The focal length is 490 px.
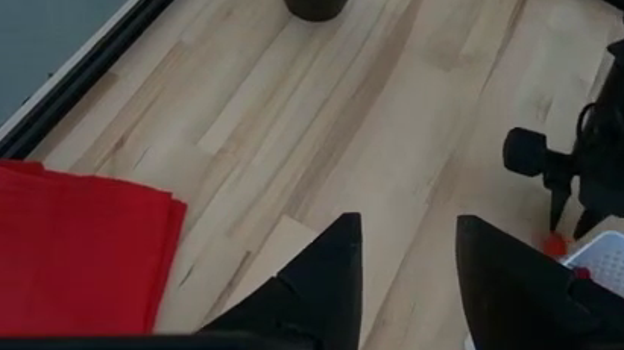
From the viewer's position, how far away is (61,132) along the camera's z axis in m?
0.534

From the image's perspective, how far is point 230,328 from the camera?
0.063m

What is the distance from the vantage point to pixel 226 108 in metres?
0.566

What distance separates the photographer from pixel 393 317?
502 mm

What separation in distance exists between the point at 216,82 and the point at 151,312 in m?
0.257

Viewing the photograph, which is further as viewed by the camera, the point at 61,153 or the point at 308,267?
the point at 61,153

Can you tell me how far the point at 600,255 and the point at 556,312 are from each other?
1.704 feet

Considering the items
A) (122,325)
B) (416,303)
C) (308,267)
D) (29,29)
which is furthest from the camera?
(29,29)

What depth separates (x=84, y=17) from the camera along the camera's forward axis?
60.81 inches

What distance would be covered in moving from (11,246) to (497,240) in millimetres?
487

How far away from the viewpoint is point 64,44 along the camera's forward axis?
1503 millimetres

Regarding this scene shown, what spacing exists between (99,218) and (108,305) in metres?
0.080

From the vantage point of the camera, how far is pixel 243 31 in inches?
23.83

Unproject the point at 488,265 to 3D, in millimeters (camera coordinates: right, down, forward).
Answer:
(30, 16, 82)

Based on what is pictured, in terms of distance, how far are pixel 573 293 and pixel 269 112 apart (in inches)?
20.37

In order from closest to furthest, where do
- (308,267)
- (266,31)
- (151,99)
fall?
(308,267)
(151,99)
(266,31)

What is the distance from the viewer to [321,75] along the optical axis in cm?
59.4

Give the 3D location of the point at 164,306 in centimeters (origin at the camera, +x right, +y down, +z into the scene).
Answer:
(-13.7, 12.4, 48.4)

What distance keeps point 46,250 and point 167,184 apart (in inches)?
4.78

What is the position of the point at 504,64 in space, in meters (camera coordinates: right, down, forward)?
(0.260, -0.149, 0.634)

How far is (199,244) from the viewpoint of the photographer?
508mm
